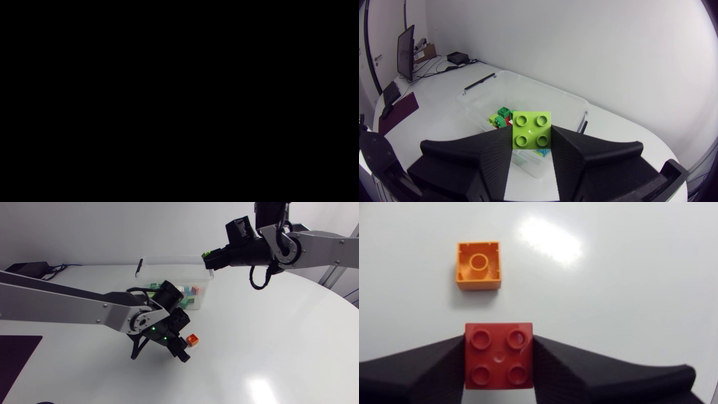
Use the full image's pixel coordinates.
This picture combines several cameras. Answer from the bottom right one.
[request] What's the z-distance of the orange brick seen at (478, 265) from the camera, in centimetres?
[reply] roughly 16.1cm
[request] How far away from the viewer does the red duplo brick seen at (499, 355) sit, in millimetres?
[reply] roughly 100mm
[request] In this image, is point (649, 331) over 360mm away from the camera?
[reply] no
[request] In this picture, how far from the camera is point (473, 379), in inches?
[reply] roughly 3.7in
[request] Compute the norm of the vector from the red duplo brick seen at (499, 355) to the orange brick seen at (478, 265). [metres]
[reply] roughly 0.085m
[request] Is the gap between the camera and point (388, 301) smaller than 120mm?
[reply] no
